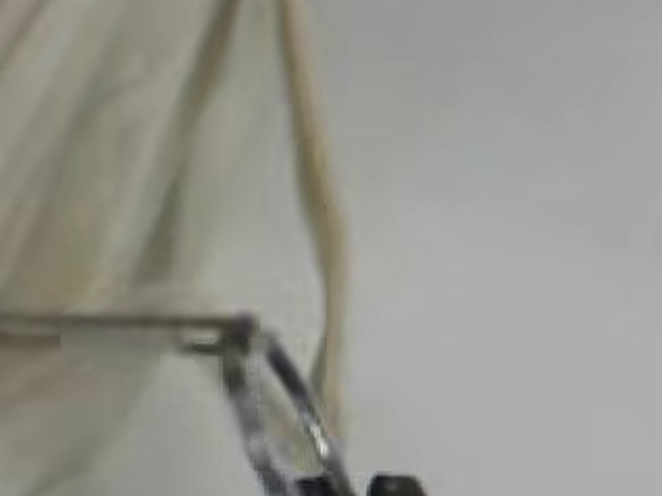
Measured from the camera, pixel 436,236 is 25.5 cm away.
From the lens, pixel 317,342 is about 25.3 cm away.
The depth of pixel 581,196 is 25.7 cm.
